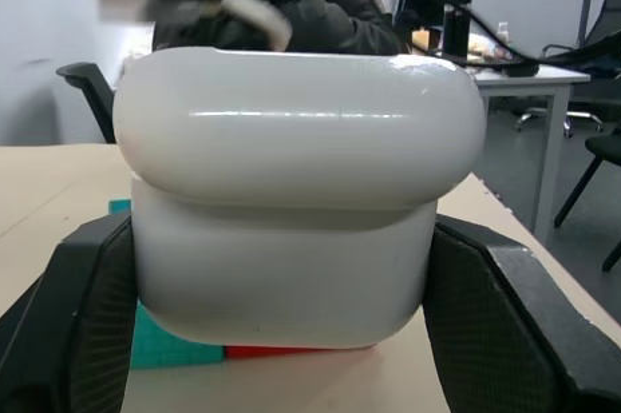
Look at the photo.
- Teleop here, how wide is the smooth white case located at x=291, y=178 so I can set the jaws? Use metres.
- Best guess: 0.049 metres.
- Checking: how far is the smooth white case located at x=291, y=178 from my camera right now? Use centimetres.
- I'd say 7.4 centimetres.
